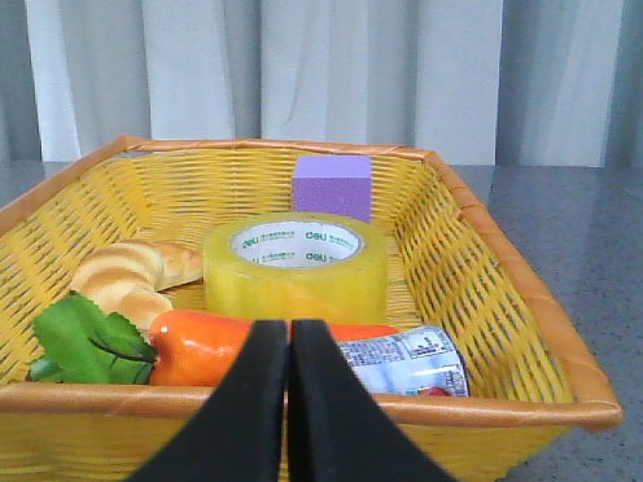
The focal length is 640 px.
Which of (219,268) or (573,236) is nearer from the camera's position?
(219,268)

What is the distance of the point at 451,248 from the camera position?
0.411 m

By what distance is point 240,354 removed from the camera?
0.098m

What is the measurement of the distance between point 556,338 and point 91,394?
17.4 cm

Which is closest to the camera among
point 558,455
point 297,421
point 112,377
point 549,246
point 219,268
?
point 297,421

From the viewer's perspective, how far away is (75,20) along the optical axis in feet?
2.162

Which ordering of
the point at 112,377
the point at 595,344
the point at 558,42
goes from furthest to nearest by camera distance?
the point at 558,42 > the point at 595,344 > the point at 112,377

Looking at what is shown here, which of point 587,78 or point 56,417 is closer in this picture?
point 56,417

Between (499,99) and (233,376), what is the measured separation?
0.693 m

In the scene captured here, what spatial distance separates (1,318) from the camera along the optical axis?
1.057 ft

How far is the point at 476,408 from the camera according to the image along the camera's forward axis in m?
0.208

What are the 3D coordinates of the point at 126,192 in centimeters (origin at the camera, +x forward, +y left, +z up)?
(51.4, 16.0, 4.0)

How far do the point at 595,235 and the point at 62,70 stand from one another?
1.795 feet

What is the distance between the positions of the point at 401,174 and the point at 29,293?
12.72 inches

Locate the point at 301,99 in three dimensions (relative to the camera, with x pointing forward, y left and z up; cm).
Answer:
(68.1, 2.2, 15.3)

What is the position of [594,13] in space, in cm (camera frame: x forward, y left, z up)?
(65.3, -27.4, 22.9)

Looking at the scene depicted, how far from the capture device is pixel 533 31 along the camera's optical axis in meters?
0.689

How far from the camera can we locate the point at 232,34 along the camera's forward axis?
2.199 ft

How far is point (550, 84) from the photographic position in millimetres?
694

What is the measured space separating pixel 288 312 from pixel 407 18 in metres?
0.452

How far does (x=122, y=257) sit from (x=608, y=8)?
1.805ft

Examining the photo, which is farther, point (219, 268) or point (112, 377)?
point (219, 268)

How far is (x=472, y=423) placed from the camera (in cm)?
20.7
